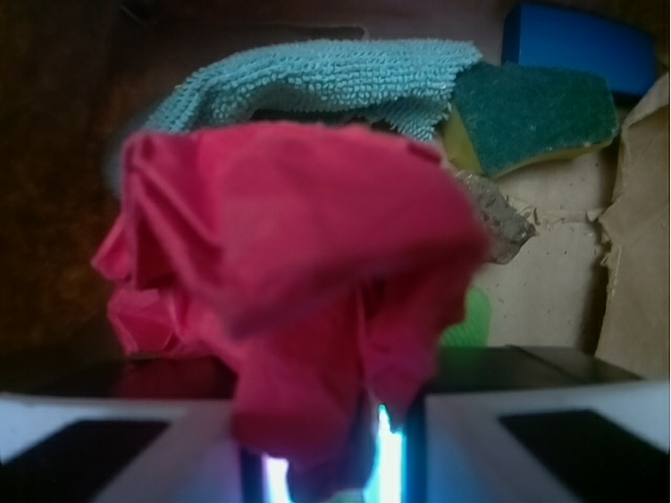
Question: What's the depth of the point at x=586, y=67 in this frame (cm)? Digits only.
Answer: 12.2

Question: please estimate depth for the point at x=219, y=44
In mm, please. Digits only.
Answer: 147

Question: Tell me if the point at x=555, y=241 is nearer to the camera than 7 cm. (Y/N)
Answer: N

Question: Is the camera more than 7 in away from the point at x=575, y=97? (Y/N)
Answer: N

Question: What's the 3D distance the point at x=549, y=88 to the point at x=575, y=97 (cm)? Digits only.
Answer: 1.0

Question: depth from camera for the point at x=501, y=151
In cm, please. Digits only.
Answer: 11.7

